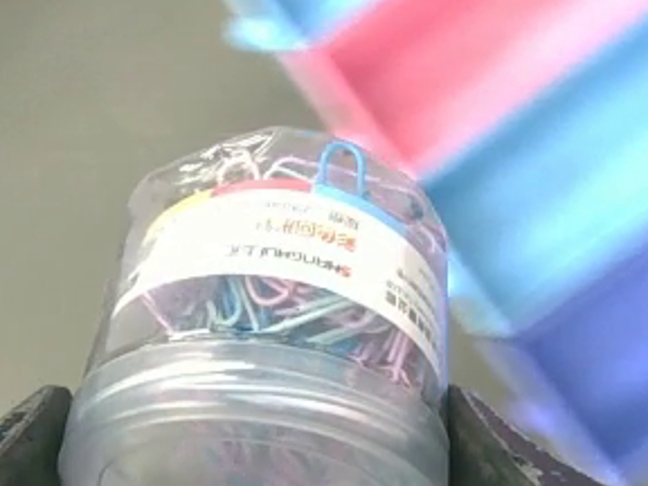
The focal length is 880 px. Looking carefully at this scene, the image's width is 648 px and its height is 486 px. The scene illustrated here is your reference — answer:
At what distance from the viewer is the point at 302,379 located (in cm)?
11.4

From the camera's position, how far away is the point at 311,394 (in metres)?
0.113

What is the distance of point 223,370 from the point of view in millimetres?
115

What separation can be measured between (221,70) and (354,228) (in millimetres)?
360

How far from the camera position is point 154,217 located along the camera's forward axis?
0.141 meters

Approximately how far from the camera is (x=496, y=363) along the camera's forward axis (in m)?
0.432

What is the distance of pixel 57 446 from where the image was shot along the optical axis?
0.125 meters

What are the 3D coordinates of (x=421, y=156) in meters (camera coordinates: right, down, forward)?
(0.048, -0.043, 0.447)

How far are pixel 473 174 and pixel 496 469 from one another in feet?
1.115

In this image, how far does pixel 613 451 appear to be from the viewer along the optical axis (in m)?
0.371

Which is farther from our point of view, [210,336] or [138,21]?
[138,21]

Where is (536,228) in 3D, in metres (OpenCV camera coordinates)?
(0.102, -0.007, 0.433)

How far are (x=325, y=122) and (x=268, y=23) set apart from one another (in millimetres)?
67

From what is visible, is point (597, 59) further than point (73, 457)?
Yes

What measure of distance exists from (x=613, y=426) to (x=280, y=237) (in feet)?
1.066

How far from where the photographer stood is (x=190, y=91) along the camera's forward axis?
0.478m

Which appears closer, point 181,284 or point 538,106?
point 181,284
